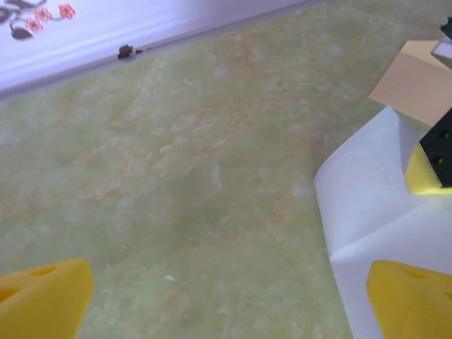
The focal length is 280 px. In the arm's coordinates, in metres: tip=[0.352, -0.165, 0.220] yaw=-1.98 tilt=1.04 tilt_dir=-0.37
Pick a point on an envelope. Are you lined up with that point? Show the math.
Envelope: at (374, 220)
Where the gripper would land, going straight down: (243, 304)
Offset right in the image ≈ 0.114 m
Offset up in the image ≈ 0.059 m
Image right, in the arm's axes = (cos(yaw), sin(yaw)) = (cos(-1.98), sin(-1.98)) = (-0.398, -0.917)
Image up, in the arm's axes = (-sin(yaw), cos(yaw)) = (0.917, -0.398)
Move = offset right × image right + offset up × image up = 0.114 × (-0.398, -0.917) + 0.059 × (0.917, -0.398) = (0.009, -0.128) m
Goal = tip + move = (0.352, -0.165) + (0.009, -0.128) = (0.361, -0.293) m
Length of the move = √(0.009² + (-0.128)²) = 0.128 m
Lined up (within 0.02 m)? 0.128 ≥ 0.02, so no
